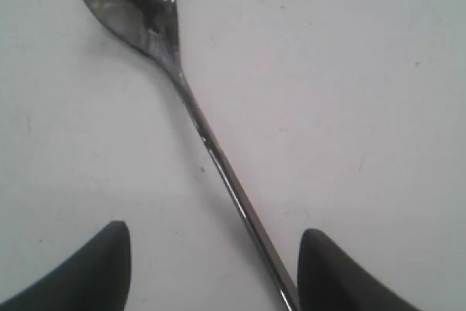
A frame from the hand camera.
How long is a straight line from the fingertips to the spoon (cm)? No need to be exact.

~9 cm.

